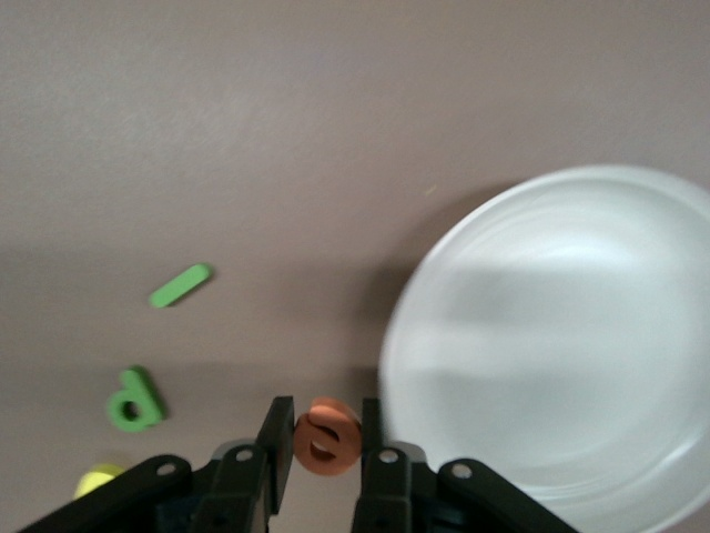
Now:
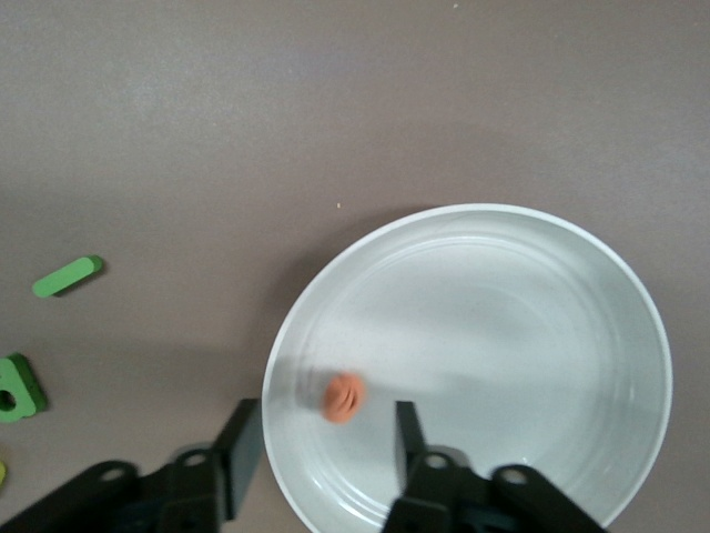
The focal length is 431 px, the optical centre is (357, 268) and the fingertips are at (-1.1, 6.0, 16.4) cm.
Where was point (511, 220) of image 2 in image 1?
[598, 188]
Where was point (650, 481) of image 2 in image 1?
out of view
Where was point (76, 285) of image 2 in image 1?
[188, 293]
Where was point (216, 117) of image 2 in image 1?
[309, 117]
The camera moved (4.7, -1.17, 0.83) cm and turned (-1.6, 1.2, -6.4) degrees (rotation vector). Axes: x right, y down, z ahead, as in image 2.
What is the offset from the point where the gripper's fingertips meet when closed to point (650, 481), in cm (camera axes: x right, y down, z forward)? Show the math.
Same point in image 1: out of view, so can't triangulate
Depth ≈ 24.5 cm
Right of the camera ≈ 16.9 cm
Down from the camera ≈ 12.3 cm
From the fingertips = (right, down, depth) − fingertips = (16.9, 12.3, 24.5) − (-1.1, 6.0, 16.4) = (18.0, 6.3, 8.1) cm
If I closed now, would that point be between the fingertips? no
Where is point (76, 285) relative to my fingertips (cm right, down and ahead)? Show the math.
Same point in image 1: (188, 293)
Lens distortion: small
With the camera's turn undone = (188, 293) rotated by (1.6, -1.2, 6.4) degrees = (177, 261)
Parallax in x = 177 − 76 = 101 px
Pixels from centre = 177 − 357 = -180 px
Depth = (focal length × move right − pixels from centre × move ahead) / parallax = (431 × 4.7 − (-180) × 0.83) / 101 = (2025.7 − (-149.4)) / 101 = 2175.1 / 101 = 21.5 cm
Right of the camera ≈ -14.2 cm
Down from the camera ≈ 0.9 cm
From the fingertips = (right, down, depth) − fingertips = (-14.2, 0.9, 21.5) − (-1.1, 6.0, 16.4) = (-13.1, -5.1, 5.1) cm
If I closed now, would that point be between the fingertips? no
